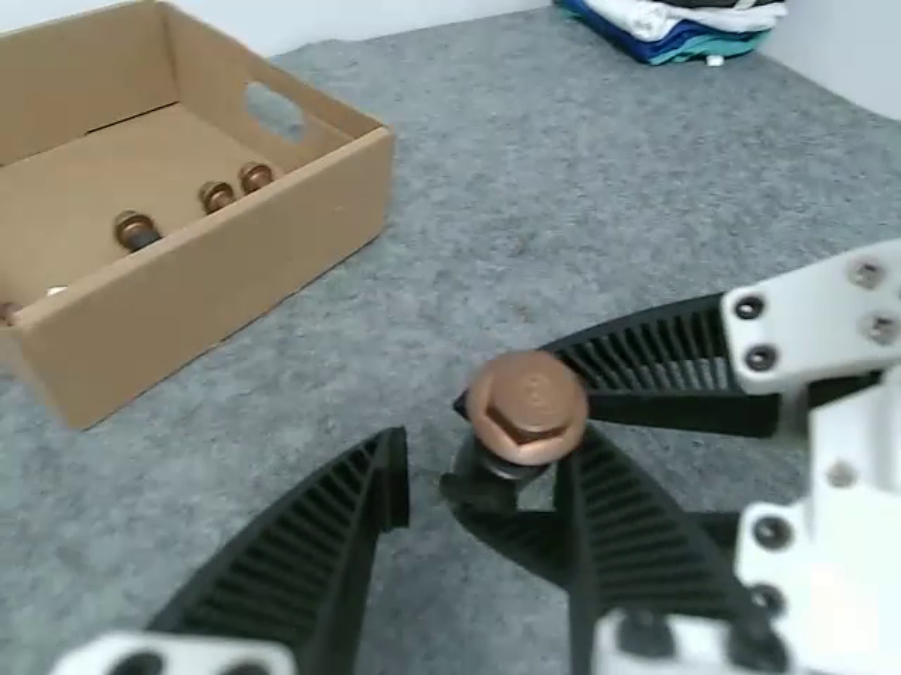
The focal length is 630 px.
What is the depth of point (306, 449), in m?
0.27
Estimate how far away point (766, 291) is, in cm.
12.0
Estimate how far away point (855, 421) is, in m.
0.10
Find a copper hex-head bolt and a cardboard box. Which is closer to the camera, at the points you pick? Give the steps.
Copper hex-head bolt: at (527, 401), depth ≈ 9.9 cm
Cardboard box: at (123, 111), depth ≈ 39.4 cm
Depths: 9.9 < 39.4
Closer: copper hex-head bolt
